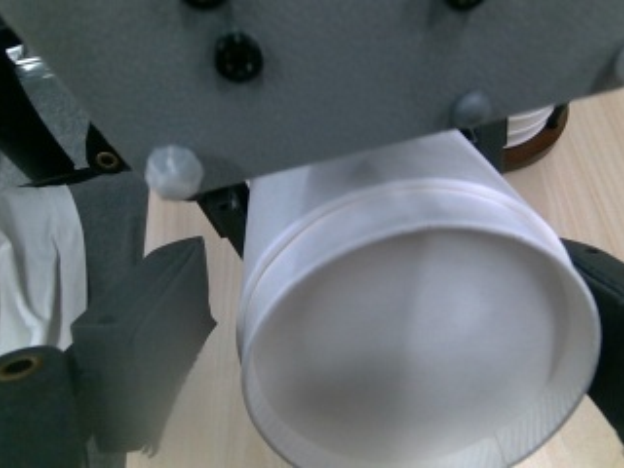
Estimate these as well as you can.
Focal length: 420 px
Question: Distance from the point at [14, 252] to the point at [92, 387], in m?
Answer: 0.334 m.

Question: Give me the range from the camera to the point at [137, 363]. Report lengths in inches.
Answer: 2.6 in.

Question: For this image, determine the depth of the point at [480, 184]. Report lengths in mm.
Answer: 68 mm.

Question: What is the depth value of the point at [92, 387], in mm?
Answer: 65 mm.

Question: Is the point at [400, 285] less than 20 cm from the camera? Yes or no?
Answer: Yes.

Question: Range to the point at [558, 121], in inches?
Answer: 10.3 in.

